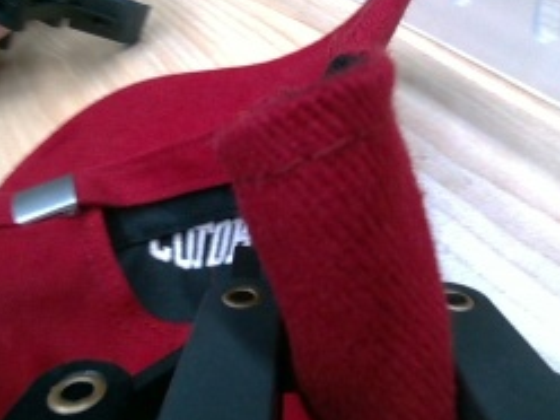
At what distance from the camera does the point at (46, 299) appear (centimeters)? 17.3 cm
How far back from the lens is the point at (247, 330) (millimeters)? 74 mm
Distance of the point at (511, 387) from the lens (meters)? 0.063 m
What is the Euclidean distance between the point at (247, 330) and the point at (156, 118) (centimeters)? 16.8 cm
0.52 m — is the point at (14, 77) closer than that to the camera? yes
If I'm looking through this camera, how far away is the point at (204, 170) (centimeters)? 19.1 cm
